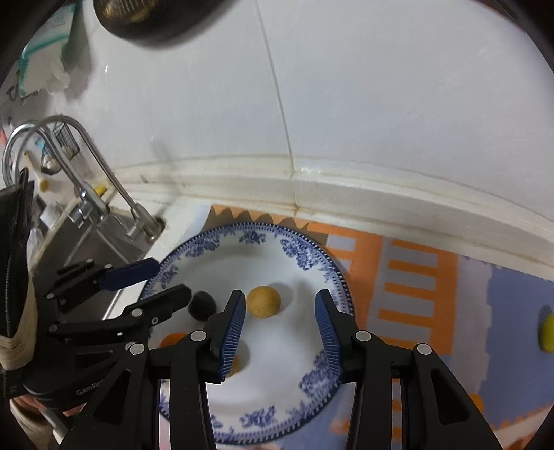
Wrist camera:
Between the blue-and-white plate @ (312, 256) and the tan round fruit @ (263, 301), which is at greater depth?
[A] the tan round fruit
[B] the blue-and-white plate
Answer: B
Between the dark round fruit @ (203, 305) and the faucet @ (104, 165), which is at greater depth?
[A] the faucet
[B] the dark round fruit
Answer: A
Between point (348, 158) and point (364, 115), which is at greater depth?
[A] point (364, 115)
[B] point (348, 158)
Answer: B
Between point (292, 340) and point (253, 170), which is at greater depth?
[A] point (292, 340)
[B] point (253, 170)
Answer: B
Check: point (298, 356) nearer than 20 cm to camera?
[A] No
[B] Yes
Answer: B
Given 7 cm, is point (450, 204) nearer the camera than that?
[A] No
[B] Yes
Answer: A
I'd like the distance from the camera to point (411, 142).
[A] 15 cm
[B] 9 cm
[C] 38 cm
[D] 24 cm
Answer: A
